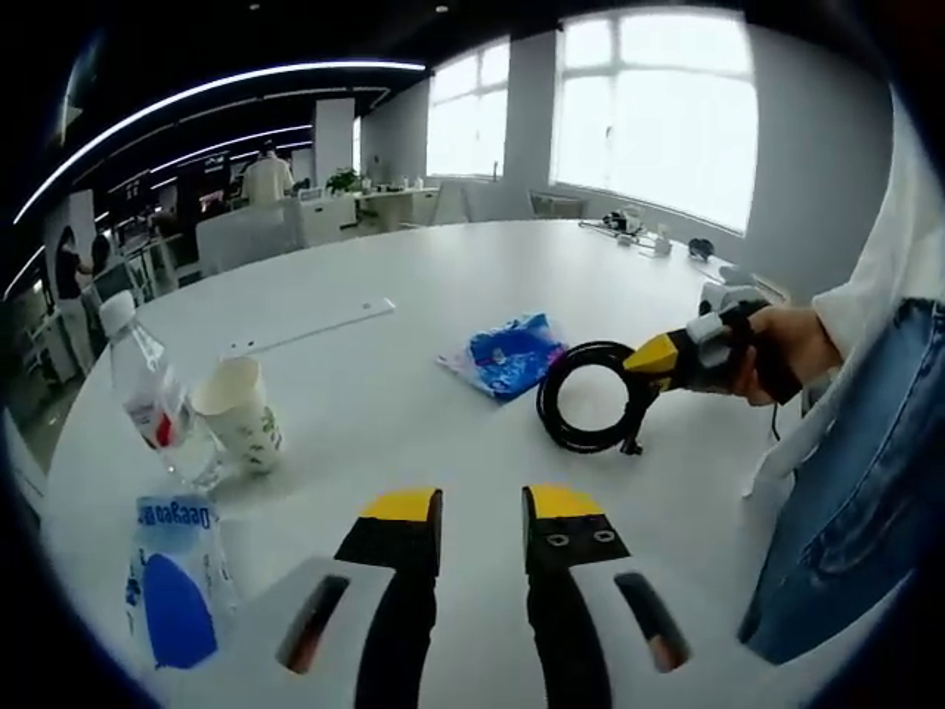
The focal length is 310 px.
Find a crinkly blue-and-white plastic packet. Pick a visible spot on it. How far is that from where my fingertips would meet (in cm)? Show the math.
Where the fingertips would meet: pixel (476, 471), depth ≈ 12.4 cm
Crinkly blue-and-white plastic packet: pixel (504, 361), depth ≈ 34.5 cm
Ahead = object depth − fingertip depth = 34.5 − 12.4 = 22.1 cm
Right of the fingertips ≈ 2.7 cm
Down from the fingertips ≈ -3.9 cm
Total distance = √(ahead² + right² + down²) = √(22.1² + 2.7² + (-3.9)²) = 22.6 cm
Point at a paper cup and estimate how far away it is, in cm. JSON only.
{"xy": [228, 399], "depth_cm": 16.5}
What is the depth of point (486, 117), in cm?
281.2
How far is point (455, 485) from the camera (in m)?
0.22
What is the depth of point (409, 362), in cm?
35.5
